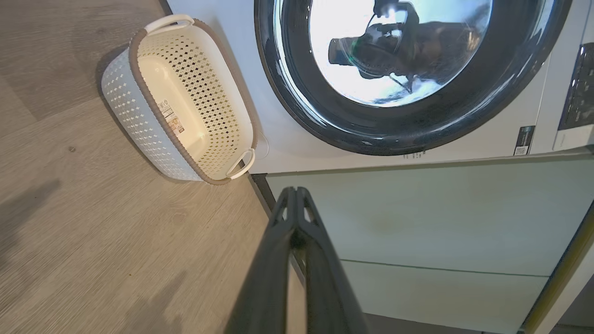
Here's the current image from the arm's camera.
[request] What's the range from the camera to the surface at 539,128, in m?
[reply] 0.407 m
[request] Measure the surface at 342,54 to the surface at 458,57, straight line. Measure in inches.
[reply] 8.1 in
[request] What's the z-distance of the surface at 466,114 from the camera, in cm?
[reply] 40.6 cm
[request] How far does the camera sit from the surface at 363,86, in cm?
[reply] 47.4 cm
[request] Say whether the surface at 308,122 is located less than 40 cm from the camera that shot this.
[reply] no
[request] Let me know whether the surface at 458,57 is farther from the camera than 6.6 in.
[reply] yes
